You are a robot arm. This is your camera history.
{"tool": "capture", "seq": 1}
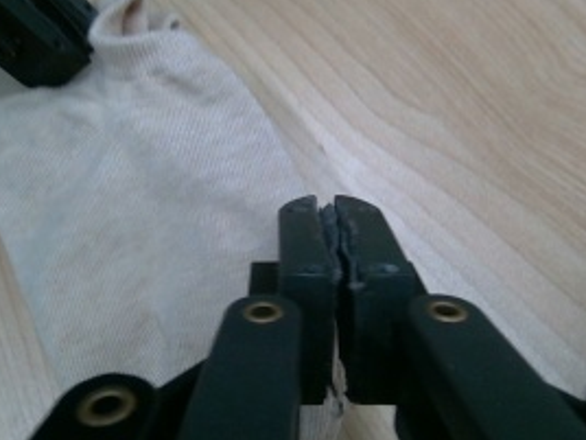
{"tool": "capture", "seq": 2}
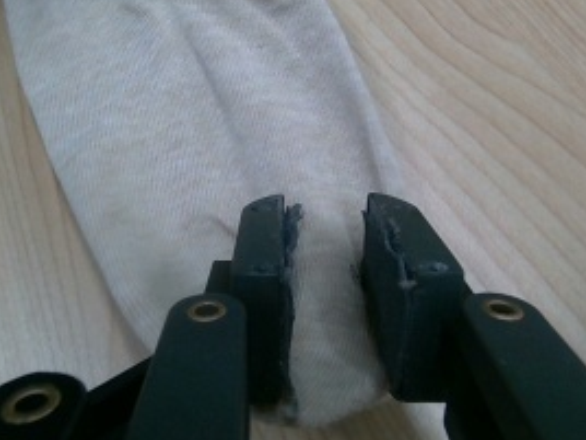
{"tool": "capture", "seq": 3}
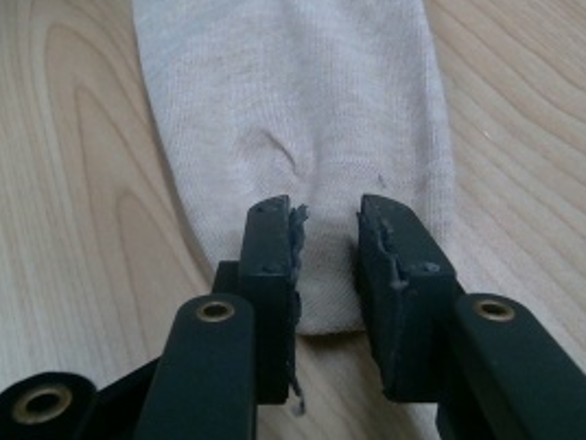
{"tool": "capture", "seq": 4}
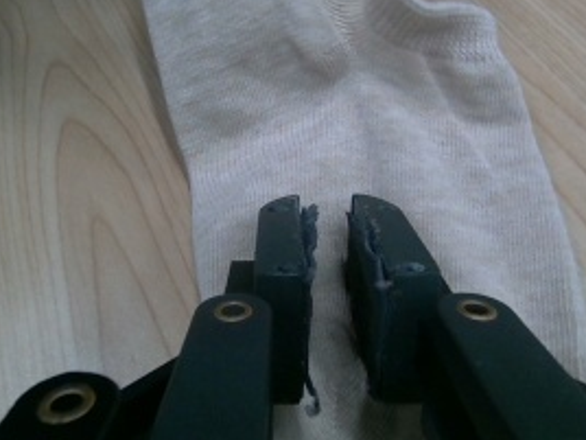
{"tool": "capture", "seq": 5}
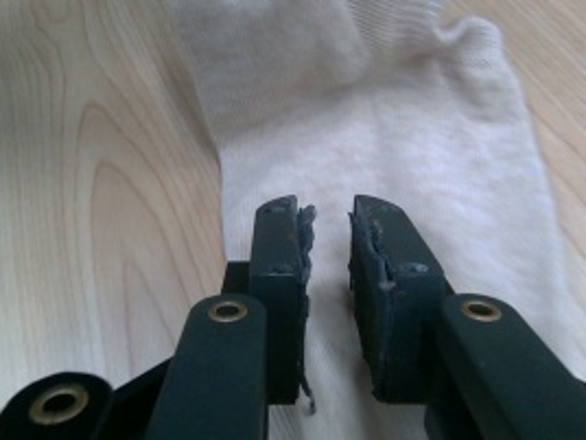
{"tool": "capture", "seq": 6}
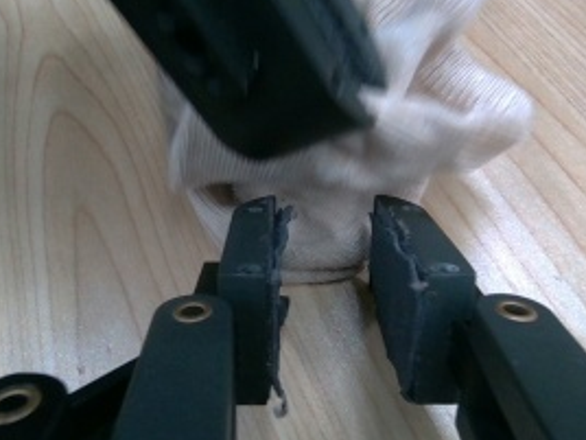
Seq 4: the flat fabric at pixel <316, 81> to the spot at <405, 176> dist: 4.1 centimeters
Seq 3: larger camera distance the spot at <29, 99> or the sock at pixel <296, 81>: The spot at <29, 99>
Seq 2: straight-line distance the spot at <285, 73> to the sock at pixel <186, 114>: 3.0 centimeters
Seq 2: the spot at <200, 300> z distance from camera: 7.1 centimeters
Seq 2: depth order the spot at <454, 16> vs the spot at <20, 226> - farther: The spot at <454, 16>
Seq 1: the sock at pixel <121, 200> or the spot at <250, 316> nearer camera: The spot at <250, 316>
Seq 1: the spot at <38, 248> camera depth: 13.9 centimeters
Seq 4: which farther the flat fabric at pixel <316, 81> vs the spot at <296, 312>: The flat fabric at pixel <316, 81>
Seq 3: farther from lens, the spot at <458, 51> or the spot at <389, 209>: The spot at <458, 51>
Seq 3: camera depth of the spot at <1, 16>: 18.4 centimeters
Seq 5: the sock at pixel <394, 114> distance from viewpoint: 14.0 centimeters
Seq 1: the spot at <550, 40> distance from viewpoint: 16.2 centimeters
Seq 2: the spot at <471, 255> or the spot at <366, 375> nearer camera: The spot at <366, 375>
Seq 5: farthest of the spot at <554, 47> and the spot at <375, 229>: The spot at <554, 47>
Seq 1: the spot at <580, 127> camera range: 14.6 centimeters
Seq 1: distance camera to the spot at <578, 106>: 15.0 centimeters
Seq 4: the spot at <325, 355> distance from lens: 8.9 centimeters
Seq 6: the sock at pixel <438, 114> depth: 8.4 centimeters
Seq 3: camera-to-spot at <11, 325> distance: 11.8 centimeters
